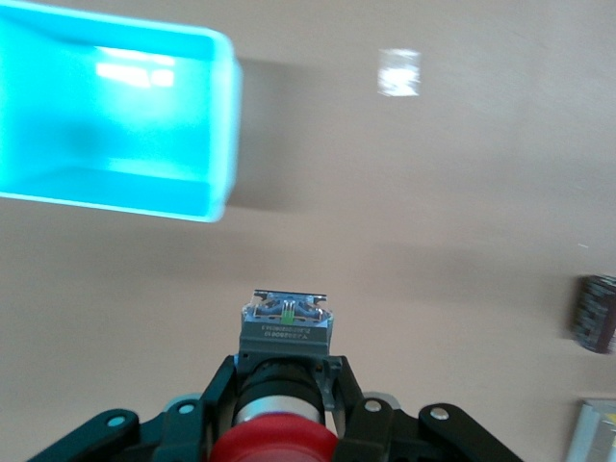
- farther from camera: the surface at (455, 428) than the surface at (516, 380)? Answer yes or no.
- No
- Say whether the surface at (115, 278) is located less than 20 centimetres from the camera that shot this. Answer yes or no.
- No
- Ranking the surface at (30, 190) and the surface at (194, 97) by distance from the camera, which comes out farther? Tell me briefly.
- I'd go with the surface at (194, 97).
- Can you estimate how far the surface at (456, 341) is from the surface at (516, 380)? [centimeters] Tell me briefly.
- Around 7.7 centimetres.
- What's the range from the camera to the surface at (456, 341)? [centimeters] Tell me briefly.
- 33.9 centimetres, roughly.
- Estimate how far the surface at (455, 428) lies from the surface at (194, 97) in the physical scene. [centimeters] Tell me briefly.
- That's roughly 26.4 centimetres.
